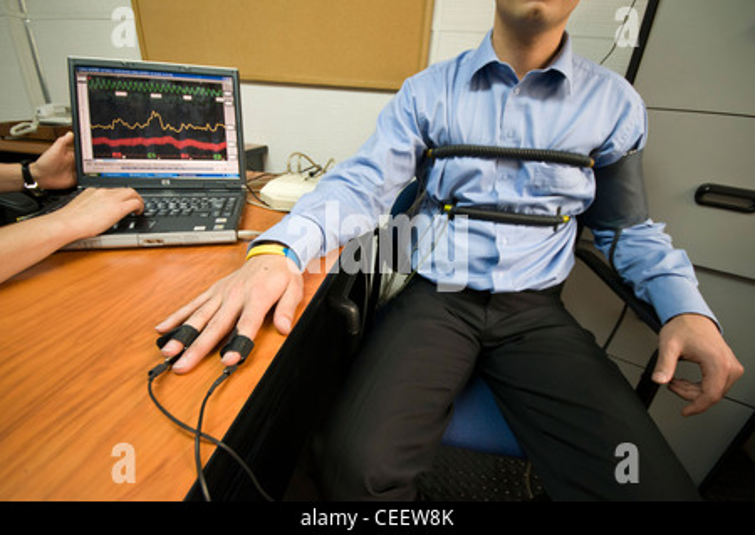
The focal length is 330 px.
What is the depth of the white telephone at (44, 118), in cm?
126.5
